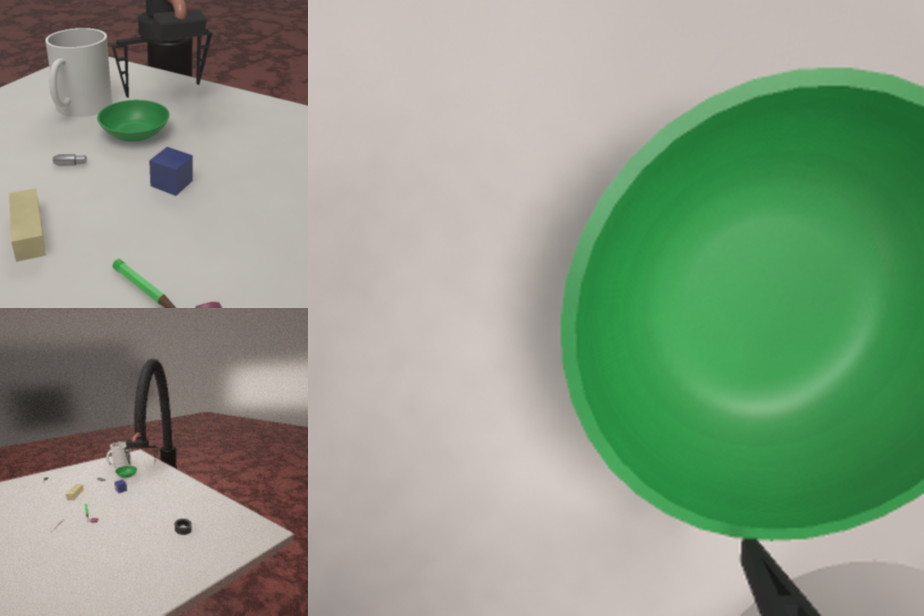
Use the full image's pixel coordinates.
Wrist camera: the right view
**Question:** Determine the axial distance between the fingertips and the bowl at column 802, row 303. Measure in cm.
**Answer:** 3.0 cm

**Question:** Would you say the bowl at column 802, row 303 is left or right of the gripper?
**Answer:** Right

